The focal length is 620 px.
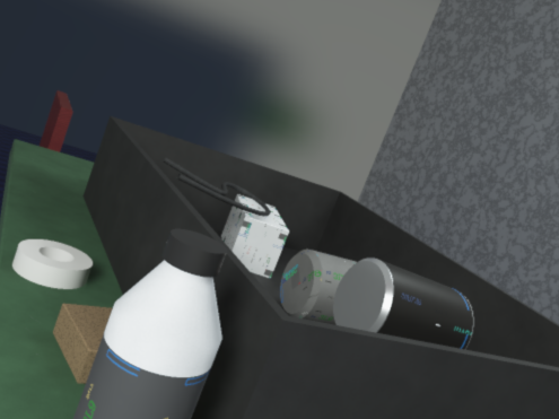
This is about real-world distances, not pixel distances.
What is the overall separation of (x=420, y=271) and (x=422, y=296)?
0.311 m

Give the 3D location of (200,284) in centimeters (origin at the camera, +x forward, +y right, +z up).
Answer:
(30.5, -3.9, -3.7)

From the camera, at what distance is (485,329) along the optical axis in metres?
0.704

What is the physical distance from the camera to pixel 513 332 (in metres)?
0.670

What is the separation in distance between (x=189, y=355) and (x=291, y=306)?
401mm

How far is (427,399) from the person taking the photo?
1.327 feet

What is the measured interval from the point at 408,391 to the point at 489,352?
33.8cm

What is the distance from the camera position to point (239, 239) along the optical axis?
80.3 centimetres

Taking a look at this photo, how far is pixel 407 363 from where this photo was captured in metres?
0.386

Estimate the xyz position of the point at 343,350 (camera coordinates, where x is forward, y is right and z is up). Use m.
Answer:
(0.362, 0.038, -0.083)

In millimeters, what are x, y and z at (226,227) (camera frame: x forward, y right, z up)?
(919, -79, -27)

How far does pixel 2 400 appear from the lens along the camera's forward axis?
0.380 metres

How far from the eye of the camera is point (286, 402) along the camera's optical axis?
357 mm

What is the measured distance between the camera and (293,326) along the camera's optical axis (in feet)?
1.120

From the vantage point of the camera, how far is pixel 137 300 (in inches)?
11.90

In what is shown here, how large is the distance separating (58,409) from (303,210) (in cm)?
66.3
